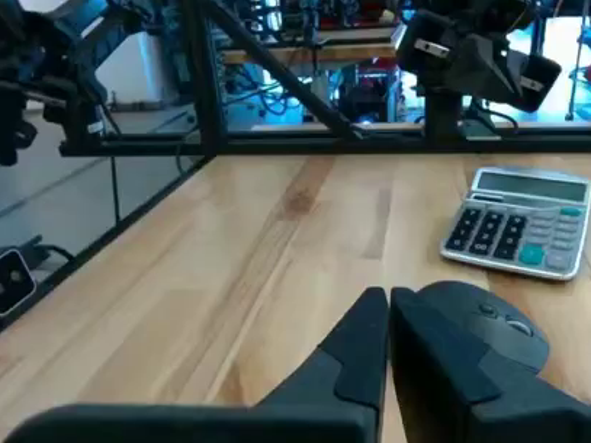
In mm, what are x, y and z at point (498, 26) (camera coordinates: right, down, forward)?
(220, -211, 490)

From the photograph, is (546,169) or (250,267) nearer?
(250,267)

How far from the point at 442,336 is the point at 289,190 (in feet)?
1.806

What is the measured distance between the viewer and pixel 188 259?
484mm

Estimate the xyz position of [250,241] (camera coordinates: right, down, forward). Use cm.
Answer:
(-4.5, 2.1, 50.5)

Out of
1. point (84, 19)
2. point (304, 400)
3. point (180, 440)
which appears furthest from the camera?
point (84, 19)

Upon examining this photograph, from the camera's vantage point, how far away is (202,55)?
0.738 m

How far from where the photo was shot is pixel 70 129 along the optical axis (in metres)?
0.857

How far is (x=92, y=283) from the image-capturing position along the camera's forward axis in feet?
1.514

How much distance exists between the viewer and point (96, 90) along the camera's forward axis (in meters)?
0.856

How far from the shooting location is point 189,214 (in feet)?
1.929

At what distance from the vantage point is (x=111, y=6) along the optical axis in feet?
2.893

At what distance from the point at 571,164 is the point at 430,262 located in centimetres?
32.4

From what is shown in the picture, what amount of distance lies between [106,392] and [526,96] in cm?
49.2

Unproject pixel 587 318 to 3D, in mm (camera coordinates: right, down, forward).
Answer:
(218, 73, 327)

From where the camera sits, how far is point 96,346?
37.5 cm

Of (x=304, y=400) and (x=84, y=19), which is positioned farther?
(x=84, y=19)

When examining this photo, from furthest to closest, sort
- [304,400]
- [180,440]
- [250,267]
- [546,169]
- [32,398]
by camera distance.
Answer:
[546,169], [250,267], [32,398], [304,400], [180,440]

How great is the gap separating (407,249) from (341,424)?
1.408ft

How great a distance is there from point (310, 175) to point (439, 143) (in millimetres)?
205

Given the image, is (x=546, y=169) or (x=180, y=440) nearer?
(x=180, y=440)

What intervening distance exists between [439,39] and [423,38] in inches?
0.78

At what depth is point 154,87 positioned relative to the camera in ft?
15.210
